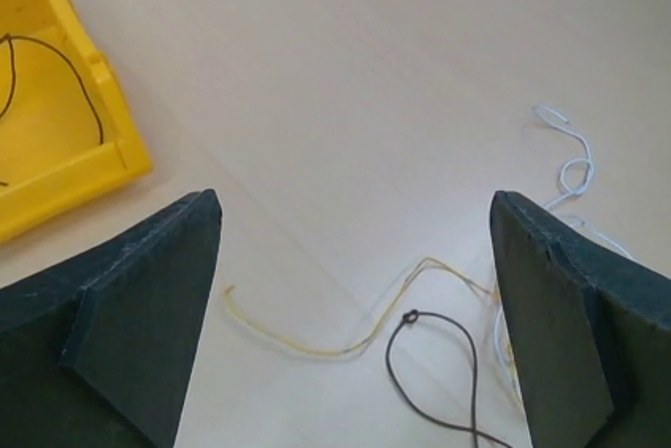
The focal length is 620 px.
The yellow bin at (5,126): left or right of the hand? -> left
How far forward is the yellow bin at (5,126), measured from the fingertips along where the gripper points, in cm? Number only. -> 19
